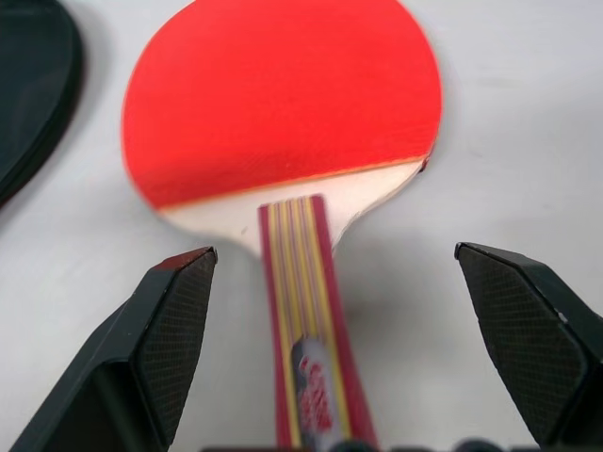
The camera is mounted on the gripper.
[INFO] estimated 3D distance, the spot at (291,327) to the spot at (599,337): 78mm
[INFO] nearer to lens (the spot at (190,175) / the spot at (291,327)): the spot at (291,327)
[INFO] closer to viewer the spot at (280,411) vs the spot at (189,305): the spot at (189,305)
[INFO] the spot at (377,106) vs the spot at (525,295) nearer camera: the spot at (525,295)
